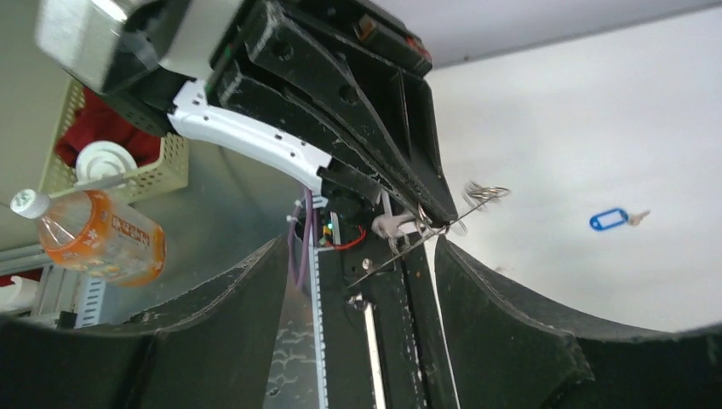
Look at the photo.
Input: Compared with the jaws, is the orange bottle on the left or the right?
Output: Left
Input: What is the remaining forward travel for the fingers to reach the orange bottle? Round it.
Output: 17 centimetres
